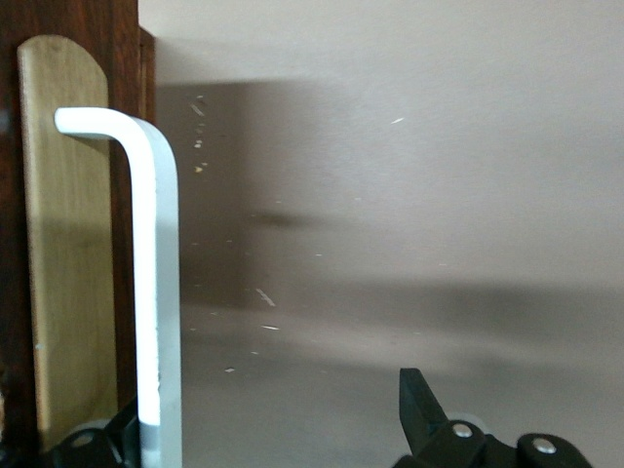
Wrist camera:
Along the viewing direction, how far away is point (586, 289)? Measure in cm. About 23cm.
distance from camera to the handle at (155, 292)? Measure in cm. About 11cm.
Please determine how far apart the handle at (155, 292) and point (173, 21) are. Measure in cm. About 24cm.
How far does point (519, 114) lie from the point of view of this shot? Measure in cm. About 23cm.
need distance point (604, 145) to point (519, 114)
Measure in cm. About 5cm.
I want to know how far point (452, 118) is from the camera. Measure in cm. About 23cm.
